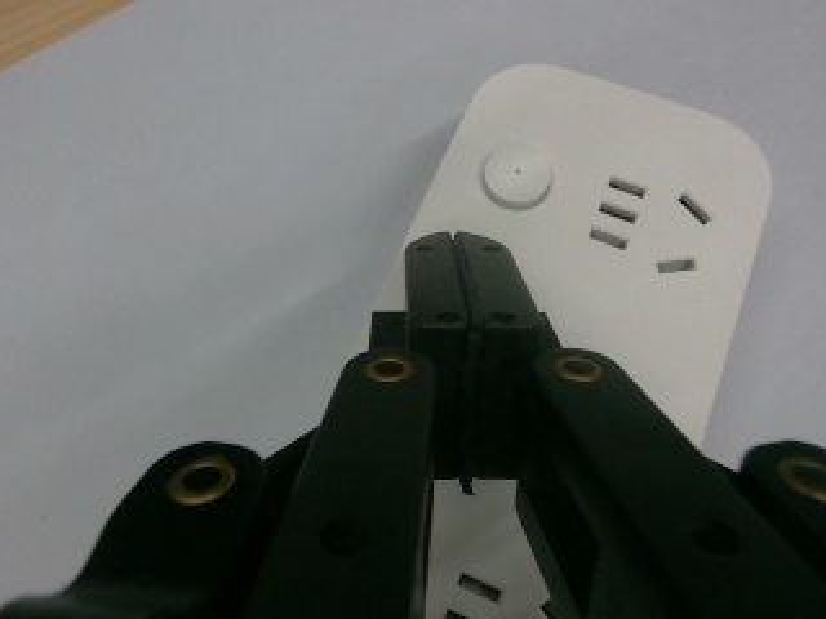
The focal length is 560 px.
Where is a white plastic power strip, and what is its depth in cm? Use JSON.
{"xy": [600, 176], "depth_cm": 12.1}
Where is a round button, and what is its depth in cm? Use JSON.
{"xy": [517, 174], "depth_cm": 12.0}
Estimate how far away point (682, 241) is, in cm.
11.5
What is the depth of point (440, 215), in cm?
12.0
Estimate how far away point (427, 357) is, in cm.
8.3
